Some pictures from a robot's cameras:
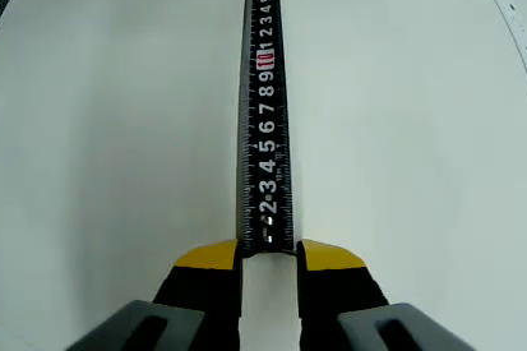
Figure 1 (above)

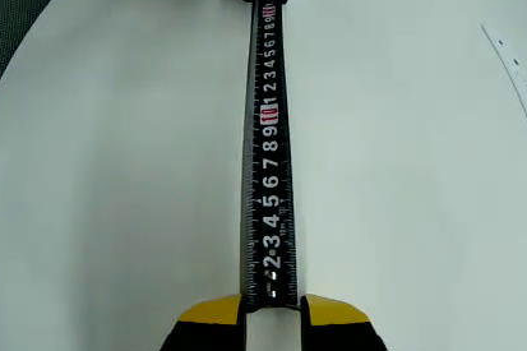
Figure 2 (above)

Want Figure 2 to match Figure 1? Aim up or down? Down
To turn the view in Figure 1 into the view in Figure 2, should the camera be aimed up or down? Up
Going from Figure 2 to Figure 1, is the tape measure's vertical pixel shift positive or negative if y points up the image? Positive
